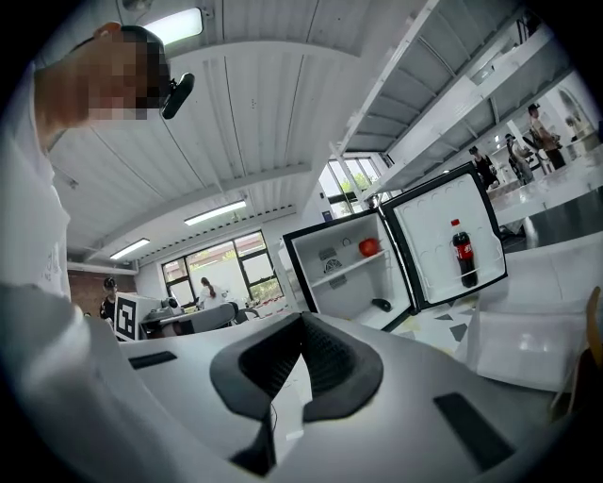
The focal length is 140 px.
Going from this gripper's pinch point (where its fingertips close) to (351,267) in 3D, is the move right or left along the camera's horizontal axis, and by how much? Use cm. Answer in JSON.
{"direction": "right", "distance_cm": 18.0}

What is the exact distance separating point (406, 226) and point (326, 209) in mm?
4073

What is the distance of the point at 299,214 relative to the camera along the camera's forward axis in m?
4.211

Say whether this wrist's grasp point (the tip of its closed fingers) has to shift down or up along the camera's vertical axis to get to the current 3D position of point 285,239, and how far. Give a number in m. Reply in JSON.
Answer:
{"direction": "up", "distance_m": 0.058}

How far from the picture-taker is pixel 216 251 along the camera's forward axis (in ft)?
12.533

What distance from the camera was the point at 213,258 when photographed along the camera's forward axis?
376.9 cm

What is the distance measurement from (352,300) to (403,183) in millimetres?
955

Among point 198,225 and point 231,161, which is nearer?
point 231,161

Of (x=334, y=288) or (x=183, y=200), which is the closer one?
(x=334, y=288)

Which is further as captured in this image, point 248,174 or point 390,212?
point 248,174

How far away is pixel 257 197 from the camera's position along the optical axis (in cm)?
307.1

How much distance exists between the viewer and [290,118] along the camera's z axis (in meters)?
1.490

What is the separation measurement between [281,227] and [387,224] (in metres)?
3.682

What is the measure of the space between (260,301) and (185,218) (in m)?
2.841

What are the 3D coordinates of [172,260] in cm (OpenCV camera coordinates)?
(-400.8, 61.9, 350.4)

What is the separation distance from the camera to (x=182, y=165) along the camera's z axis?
4.729 ft

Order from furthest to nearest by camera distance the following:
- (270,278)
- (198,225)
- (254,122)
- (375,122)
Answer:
1. (270,278)
2. (198,225)
3. (254,122)
4. (375,122)

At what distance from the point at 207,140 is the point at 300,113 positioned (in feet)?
3.908

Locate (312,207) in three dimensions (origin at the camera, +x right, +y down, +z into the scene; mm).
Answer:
(317, -1050, 4337)

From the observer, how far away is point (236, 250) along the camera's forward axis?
3.929 metres

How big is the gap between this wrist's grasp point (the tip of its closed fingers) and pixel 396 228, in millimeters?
525

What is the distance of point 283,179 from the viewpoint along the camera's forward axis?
9.034ft

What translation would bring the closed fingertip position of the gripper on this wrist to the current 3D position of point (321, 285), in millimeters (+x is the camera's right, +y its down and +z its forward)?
(97, 152, 528)

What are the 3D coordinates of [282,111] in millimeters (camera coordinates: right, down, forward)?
(-240, -1557, 1362)

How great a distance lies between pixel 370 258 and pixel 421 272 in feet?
0.670

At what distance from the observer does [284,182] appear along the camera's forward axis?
9.486 ft

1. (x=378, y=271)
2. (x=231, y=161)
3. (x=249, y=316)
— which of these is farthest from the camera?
(x=249, y=316)
